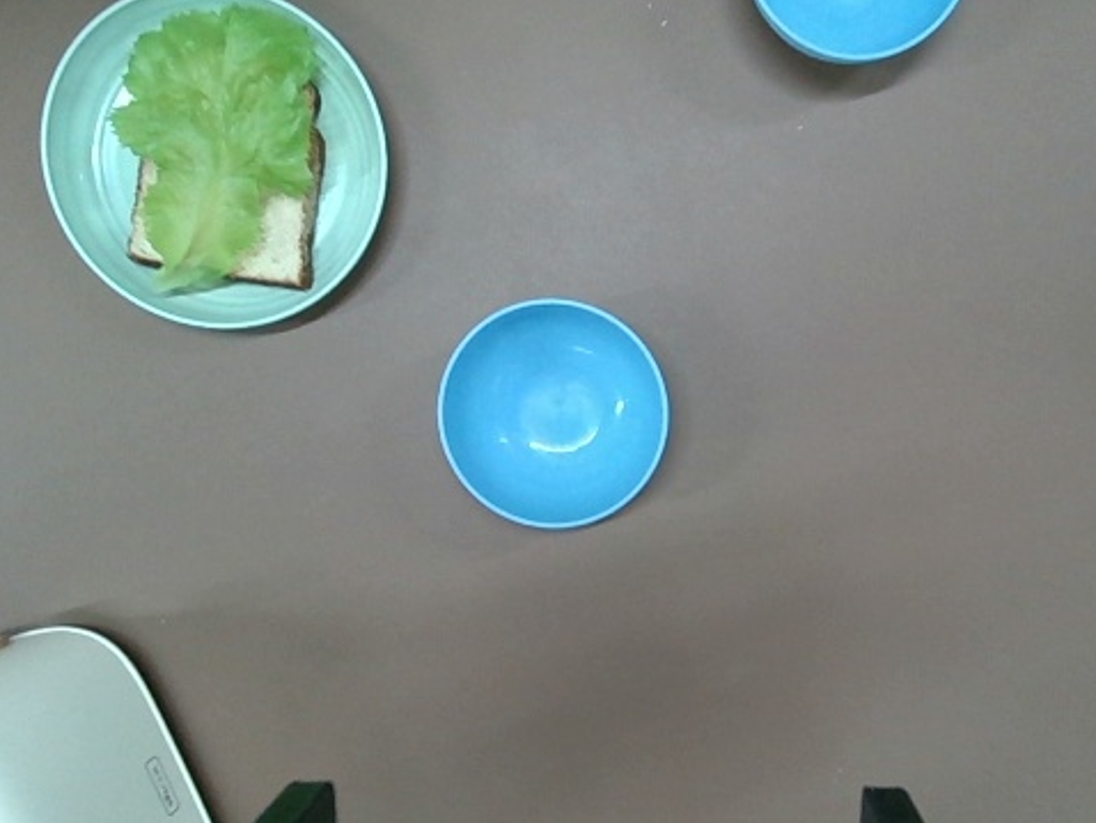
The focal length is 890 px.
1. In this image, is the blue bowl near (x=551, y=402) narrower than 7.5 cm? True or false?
false
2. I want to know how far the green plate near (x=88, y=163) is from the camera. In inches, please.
20.7 in
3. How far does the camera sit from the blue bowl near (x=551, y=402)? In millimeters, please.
560 mm
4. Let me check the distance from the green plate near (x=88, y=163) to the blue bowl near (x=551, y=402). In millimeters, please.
309 mm
